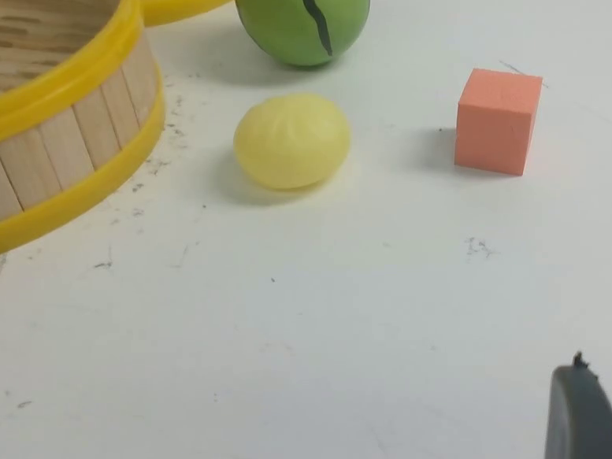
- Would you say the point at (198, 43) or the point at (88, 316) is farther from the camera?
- The point at (198, 43).
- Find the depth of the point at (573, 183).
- 0.326 m.
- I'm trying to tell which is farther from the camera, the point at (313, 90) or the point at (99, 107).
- The point at (313, 90).
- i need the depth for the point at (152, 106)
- 0.376 m.
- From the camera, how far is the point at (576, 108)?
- 0.371 m.
